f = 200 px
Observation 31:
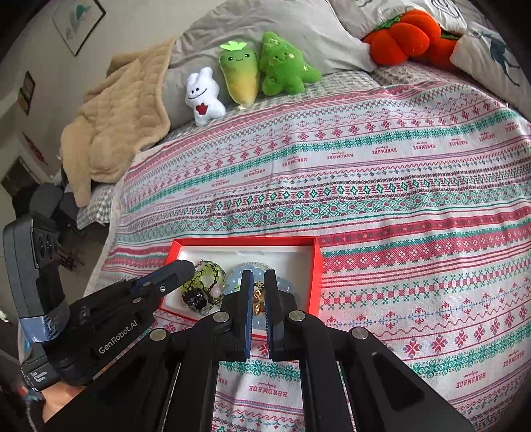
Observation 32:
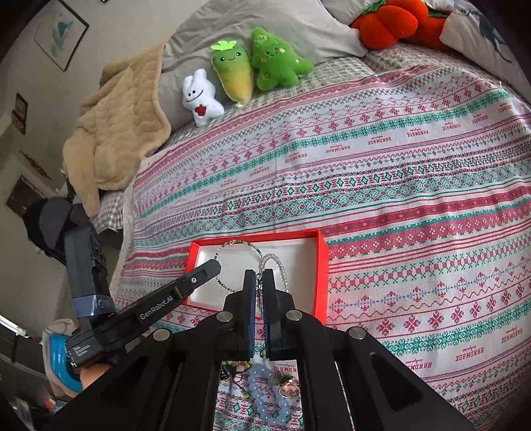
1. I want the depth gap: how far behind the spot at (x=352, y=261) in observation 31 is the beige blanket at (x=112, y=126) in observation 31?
Around 0.501 m, I think.
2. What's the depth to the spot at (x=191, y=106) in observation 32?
Depth: 0.557 m.
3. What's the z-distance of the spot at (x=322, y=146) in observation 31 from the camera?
About 0.304 m.
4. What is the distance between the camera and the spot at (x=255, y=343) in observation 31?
Roughly 0.194 m.
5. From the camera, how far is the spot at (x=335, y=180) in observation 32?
Roughly 0.274 m from the viewpoint.
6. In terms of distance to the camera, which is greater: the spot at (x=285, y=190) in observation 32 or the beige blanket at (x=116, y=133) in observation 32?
The beige blanket at (x=116, y=133) in observation 32 is the more distant one.
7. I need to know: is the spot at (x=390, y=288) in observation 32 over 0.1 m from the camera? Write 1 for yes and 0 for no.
1
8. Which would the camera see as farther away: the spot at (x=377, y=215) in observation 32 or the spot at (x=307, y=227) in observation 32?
The more distant is the spot at (x=307, y=227) in observation 32.
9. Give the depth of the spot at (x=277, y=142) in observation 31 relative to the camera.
Approximately 0.342 m.
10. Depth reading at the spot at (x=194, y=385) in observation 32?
About 0.044 m.
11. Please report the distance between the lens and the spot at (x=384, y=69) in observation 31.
Depth: 0.423 m.
